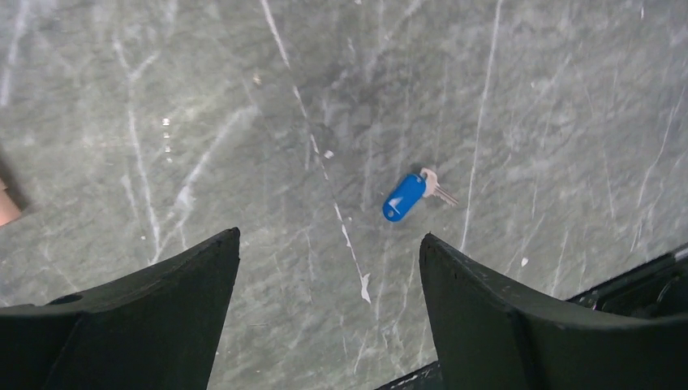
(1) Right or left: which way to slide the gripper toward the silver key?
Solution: Right.
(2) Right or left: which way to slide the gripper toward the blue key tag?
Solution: Right.
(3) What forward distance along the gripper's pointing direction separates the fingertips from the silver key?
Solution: ~5.1 inches.
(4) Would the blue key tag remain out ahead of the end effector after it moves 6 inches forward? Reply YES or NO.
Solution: NO.
